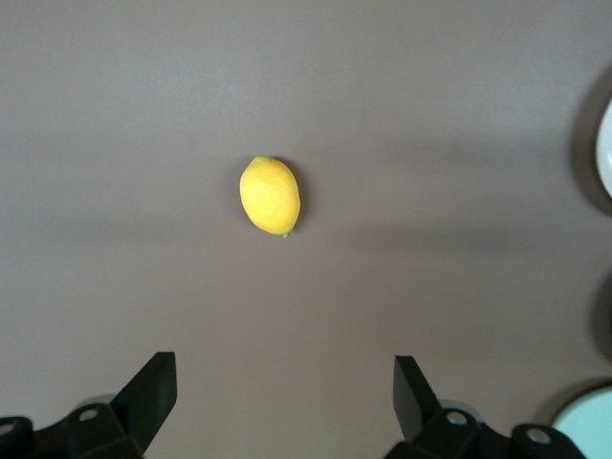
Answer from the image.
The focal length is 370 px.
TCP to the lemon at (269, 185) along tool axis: 23 centimetres
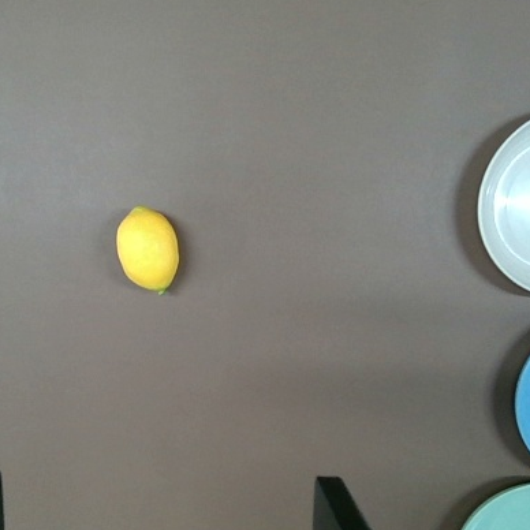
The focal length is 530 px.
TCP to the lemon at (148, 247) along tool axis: 38 centimetres
